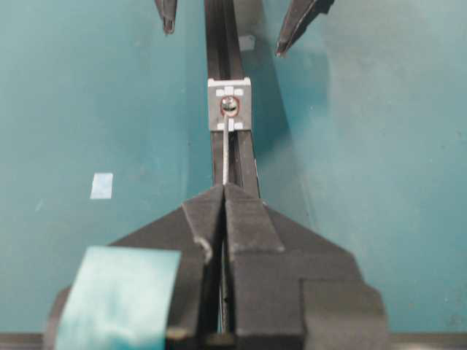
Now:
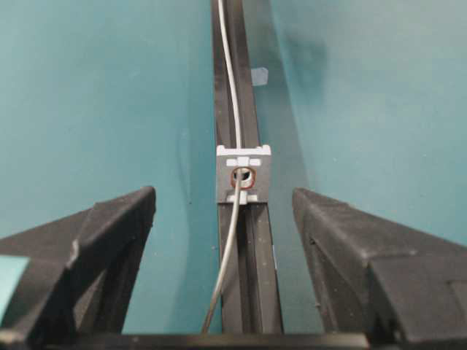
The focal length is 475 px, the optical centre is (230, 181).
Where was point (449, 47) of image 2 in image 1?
[416, 14]
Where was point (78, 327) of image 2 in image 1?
on the gripper
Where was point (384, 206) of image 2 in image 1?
[354, 142]
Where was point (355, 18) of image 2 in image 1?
out of view
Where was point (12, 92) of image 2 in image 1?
[31, 61]
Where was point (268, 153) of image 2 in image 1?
[249, 83]
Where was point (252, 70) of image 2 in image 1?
[240, 37]
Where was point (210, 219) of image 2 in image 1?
[206, 156]
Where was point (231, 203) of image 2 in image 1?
[221, 131]
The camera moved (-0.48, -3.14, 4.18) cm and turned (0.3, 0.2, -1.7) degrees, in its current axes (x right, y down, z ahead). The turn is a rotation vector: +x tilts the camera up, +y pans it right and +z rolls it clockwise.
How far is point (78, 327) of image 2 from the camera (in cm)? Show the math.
Match in image 1: it moves with the camera, so can't triangulate
Depth by eye ~ 11.5 cm
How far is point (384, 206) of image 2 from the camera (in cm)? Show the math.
Match in image 1: (354, 142)
Lens distortion: small
Corrected for the turn = (354, 142) rotated by (-0.3, -0.2, 1.7) degrees = (353, 148)
Shift in y = 148 - 206 = -58 px
Pixels from centre = 148 - 181 = -33 px
Depth = (focal length * move down - pixels from centre * move ahead) / shift = (475 * (-3.14) - (-33) * 4.18) / (-58) = (-1491.5 - (-137.94)) / (-58) = -1353.56 / (-58) = 23.3 cm
